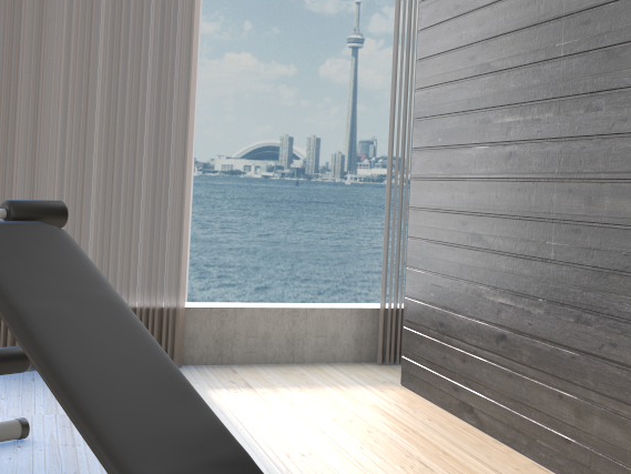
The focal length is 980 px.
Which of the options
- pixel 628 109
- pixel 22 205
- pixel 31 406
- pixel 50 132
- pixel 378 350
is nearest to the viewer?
pixel 628 109

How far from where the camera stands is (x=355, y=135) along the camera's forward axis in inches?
1339

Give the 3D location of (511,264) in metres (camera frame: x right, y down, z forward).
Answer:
(0.66, 0.09, 3.26)

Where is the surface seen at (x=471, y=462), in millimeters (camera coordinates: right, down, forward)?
(484, 696, 3048)

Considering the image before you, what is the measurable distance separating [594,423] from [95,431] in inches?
53.7

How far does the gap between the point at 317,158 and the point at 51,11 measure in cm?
3024

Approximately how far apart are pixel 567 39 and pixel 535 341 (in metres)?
0.95

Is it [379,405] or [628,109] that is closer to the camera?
[628,109]

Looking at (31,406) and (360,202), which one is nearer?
(31,406)

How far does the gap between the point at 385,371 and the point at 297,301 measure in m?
30.2

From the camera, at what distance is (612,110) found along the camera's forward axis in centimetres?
268

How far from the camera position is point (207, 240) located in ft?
116

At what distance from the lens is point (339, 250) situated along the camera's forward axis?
113ft

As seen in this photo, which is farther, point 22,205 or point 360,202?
point 360,202

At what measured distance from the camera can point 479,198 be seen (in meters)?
3.51

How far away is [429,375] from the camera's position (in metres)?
3.92

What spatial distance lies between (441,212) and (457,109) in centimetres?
41

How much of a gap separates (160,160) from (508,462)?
82.9 inches

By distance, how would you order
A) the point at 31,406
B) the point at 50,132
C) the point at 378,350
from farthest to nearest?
the point at 378,350, the point at 50,132, the point at 31,406

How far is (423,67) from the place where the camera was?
13.4ft

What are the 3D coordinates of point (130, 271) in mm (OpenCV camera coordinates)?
(-794, 145, 4364)

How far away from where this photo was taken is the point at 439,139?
3.89 metres

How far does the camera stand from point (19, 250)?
2.70 meters
